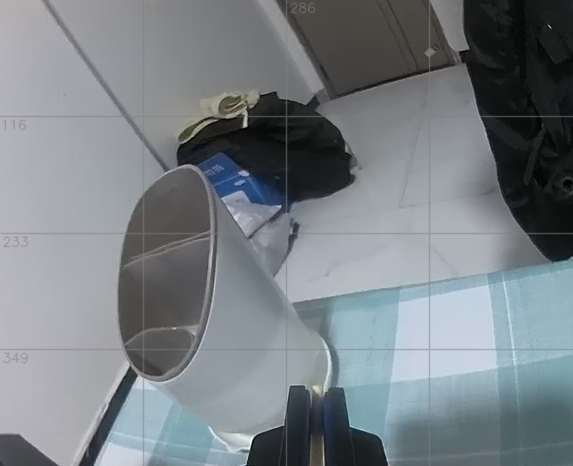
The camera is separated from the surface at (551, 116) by 283 mm.
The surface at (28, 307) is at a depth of 912 mm.
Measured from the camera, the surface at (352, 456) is 80 mm away.
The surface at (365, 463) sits 78 mm from the camera.
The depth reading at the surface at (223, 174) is 1336 mm.
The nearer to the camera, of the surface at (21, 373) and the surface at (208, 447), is the surface at (208, 447).
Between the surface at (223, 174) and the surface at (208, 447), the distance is 1128 mm.
